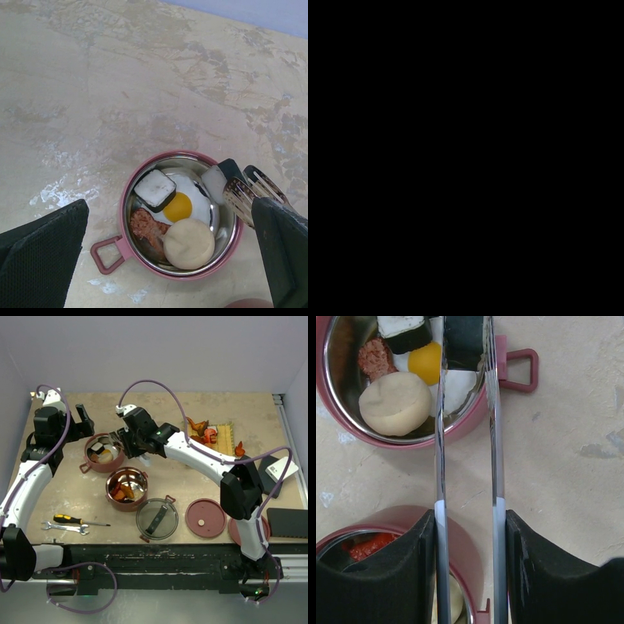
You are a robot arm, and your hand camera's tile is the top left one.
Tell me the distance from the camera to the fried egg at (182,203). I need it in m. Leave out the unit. 0.356
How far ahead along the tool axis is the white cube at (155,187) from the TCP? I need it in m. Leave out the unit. 0.115
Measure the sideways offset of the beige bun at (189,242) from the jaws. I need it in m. 0.008 to the right
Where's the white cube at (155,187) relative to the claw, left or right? left
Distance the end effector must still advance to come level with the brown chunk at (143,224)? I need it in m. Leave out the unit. 0.079
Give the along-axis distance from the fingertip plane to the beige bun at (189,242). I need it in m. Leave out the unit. 0.051
